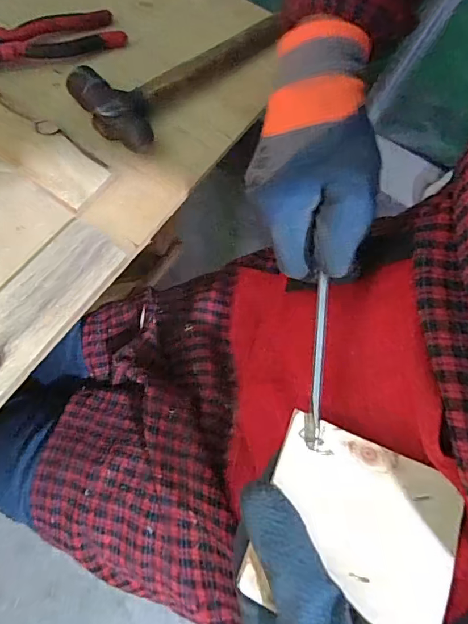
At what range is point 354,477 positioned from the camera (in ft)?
0.845

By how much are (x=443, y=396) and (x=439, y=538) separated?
68 mm

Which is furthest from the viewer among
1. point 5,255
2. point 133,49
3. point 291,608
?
point 133,49

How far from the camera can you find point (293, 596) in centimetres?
22.2

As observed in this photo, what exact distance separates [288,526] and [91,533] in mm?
239

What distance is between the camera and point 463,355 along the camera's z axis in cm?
23.0

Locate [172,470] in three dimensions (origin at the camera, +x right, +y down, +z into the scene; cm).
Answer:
(-5.5, 12.7, 38.4)

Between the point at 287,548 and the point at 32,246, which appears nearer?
the point at 287,548

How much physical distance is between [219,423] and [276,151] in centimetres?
24.2

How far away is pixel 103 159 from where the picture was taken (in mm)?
370

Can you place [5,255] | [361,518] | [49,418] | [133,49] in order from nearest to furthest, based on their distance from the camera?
[361,518] < [5,255] < [133,49] < [49,418]

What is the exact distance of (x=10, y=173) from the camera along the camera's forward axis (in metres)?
0.349

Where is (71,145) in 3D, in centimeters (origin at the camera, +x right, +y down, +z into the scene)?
(-14.7, -15.2, 36.1)

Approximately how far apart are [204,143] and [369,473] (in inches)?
11.80

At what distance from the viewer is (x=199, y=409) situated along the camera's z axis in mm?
408

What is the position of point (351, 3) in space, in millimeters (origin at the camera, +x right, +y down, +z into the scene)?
(67, -179, 245)

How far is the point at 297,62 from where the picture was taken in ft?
0.868

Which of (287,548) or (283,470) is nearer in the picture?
(287,548)

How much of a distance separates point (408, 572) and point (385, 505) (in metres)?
0.028

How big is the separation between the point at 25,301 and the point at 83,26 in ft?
1.046

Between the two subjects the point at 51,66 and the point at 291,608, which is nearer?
the point at 291,608

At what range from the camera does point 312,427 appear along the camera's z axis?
0.261 m

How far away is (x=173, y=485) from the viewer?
1.249ft
